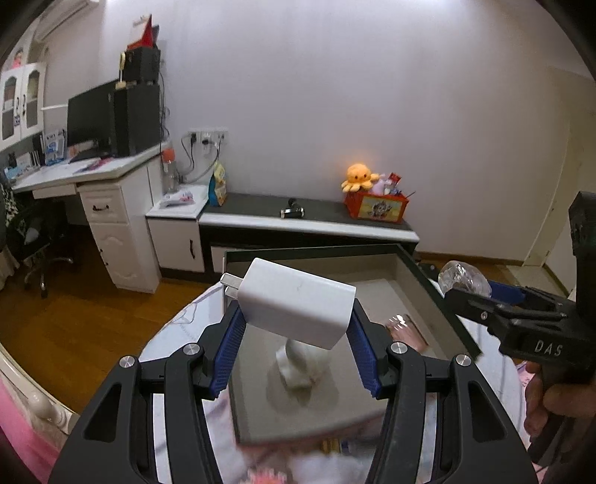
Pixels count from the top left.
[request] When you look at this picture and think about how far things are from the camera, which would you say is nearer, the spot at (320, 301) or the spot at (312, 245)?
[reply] the spot at (320, 301)
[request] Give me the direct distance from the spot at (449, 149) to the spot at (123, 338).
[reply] 2.25 m
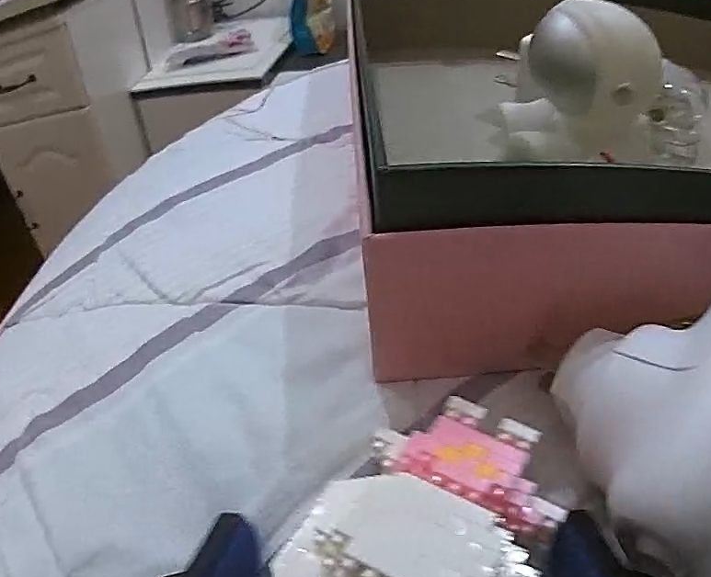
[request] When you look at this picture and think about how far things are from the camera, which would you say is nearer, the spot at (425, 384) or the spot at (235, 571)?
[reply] the spot at (235, 571)
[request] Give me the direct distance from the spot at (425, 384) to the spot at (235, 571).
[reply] 0.07 m
